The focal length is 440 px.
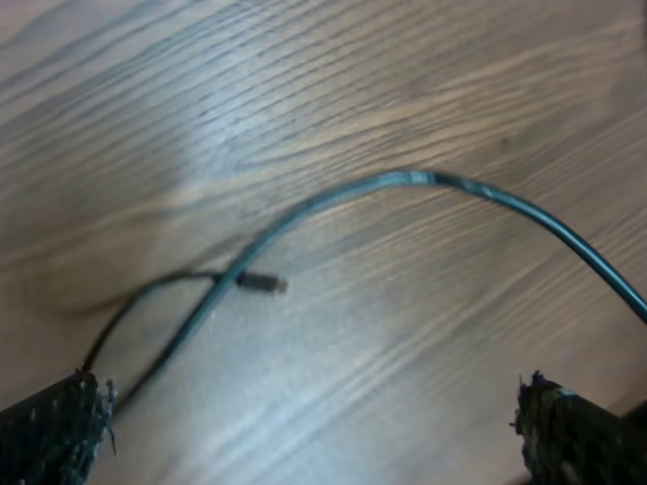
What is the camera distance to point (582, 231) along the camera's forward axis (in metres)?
0.377

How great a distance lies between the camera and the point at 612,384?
1.405 feet

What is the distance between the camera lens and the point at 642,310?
0.421m

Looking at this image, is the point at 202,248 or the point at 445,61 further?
the point at 445,61

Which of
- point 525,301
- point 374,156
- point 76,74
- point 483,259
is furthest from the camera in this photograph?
point 525,301

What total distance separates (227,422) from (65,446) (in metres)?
0.238

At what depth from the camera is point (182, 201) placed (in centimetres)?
26.6

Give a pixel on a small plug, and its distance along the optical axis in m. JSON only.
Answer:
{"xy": [267, 284], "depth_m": 0.294}

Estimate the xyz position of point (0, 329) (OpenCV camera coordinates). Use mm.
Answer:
(-185, 50, 247)

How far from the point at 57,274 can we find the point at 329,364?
188 mm

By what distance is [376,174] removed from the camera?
305 mm

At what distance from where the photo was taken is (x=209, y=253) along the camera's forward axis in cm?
27.7

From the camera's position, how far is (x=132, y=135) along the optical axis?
25.0cm

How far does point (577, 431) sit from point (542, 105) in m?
0.320

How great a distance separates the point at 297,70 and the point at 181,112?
0.076 meters

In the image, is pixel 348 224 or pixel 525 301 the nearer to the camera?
pixel 348 224

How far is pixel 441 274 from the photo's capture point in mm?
338

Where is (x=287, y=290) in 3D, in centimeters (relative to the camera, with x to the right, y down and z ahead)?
(-2.4, 3.3, 29.9)
